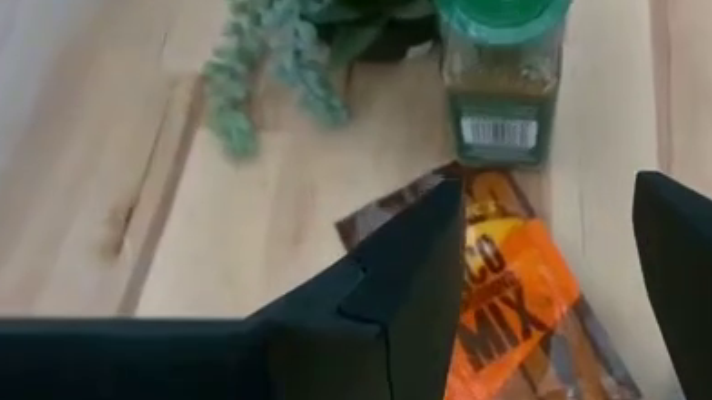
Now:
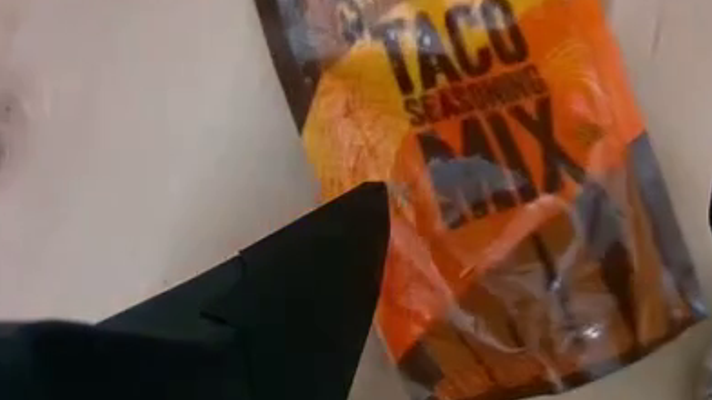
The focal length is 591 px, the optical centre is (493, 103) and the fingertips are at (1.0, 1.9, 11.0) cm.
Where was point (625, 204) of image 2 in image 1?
[572, 338]
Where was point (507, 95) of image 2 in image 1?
[497, 290]
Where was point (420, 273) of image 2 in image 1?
out of view
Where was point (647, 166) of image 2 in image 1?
[585, 312]
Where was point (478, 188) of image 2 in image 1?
[487, 347]
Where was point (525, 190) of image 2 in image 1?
[513, 341]
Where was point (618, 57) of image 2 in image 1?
[558, 253]
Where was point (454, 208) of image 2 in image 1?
[477, 360]
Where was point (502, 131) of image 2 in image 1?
[496, 312]
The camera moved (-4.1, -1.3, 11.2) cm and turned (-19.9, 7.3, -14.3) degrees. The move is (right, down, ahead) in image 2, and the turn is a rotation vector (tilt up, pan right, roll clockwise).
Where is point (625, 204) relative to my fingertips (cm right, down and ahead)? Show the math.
Same point in image 1: (572, 338)
Lens distortion: small
Without the rotation = (572, 338) rotated by (19.9, -7.3, 14.3) degrees = (462, 125)
Disparity in x = 462 − 625 = -163 px
Pixels from centre = 462 − 493 = -31 px
Depth = (focal length × move right − pixels from centre × move ahead) ÷ disparity = (591 × (-4.1) − (-31) × 11.2) ÷ (-163) = (-2423.1 − (-347.2)) ÷ (-163) = -2075.9 ÷ (-163) = 12.7 cm
Right of the camera = (x − centre x) × depth ÷ focal length = (625 − 493) × 12.7 ÷ 591 = 2.8 cm
Down from the camera = (y − centre y) × depth ÷ focal length = (204 − 103) × 12.7 ÷ 591 = 2.2 cm
From the fingertips = (right, down, depth) − fingertips = (2.8, 2.2, 12.7) − (1.0, 1.9, 11.0) = (1.8, 0.3, 1.7) cm
Would closing now pinch that exact spot? no
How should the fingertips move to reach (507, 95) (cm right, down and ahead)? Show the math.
Same point in image 1: (497, 290)
Lens distortion: small
Without the rotation = (497, 290) rotated by (19.9, -7.3, 14.3) degrees = (403, 68)
Disparity in x = 403 − 507 = -104 px
Pixels from centre = 403 − 493 = -90 px
Depth = (focal length × move right − pixels from centre × move ahead) ÷ disparity = (591 × (-4.1) − (-90) × 11.2) ÷ (-104) = (-2423.1 − (-1008)) ÷ (-104) = -1415.1 ÷ (-104) = 13.6 cm
Right of the camera = (x − centre x) × depth ÷ focal length = (507 − 493) × 13.6 ÷ 591 = 0.3 cm
Down from the camera = (y − centre y) × depth ÷ focal length = (95 − 103) × 13.6 ÷ 591 = -0.2 cm
From the fingertips = (right, down, depth) − fingertips = (0.3, -0.2, 13.6) − (1.0, 1.9, 11.0) = (-0.7, -2.1, 2.6) cm
Would closing now pinch that exact spot? no
